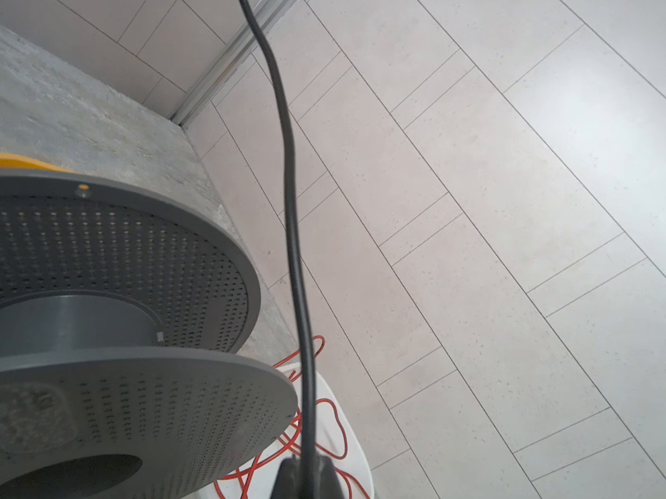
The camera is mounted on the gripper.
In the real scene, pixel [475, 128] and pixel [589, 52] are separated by 15.6 centimetres, point to point.
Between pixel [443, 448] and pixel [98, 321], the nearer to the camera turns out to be pixel [98, 321].
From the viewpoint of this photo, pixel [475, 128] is 56.2 centimetres away.
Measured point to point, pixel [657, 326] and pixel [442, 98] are 39.9 centimetres apart.
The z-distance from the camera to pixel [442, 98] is 58.5 centimetres.
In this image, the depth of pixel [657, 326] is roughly 45.9 centimetres.
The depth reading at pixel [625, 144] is 49.3 centimetres.
